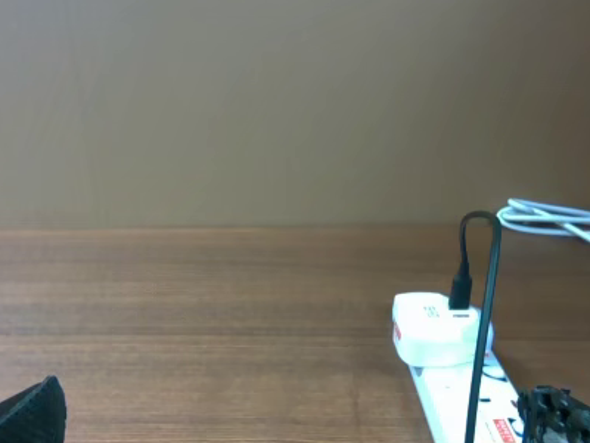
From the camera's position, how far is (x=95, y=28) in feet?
1.770

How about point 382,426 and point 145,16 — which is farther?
point 145,16

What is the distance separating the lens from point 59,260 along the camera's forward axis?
0.551 m

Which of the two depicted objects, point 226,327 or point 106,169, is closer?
point 226,327

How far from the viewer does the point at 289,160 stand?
0.614 meters

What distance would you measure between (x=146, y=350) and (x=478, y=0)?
1.695 ft

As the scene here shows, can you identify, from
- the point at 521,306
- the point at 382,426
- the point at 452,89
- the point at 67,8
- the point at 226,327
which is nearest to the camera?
the point at 382,426

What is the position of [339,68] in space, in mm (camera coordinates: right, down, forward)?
(54, -181, 572)

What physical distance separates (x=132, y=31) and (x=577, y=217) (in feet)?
2.001

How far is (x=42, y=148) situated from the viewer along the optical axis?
1.932ft

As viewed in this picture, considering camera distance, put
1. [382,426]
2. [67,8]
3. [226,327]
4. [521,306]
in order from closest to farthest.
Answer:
[382,426] < [226,327] < [521,306] < [67,8]

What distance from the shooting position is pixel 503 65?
582mm

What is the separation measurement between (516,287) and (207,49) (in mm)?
434

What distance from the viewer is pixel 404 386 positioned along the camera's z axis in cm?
36.7

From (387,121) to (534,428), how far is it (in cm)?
54.1

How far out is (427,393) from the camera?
0.337 metres

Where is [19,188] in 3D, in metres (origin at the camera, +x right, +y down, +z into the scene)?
(-0.350, -0.042, 0.608)

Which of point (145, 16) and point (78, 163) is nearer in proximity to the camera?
point (145, 16)

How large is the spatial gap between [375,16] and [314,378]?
0.407m

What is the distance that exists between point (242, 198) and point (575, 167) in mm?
450

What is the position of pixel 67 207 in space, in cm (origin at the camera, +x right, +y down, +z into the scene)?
(-29.6, -1.8, 62.1)

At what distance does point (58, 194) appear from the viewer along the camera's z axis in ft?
2.012

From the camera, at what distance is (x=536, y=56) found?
58.0 cm
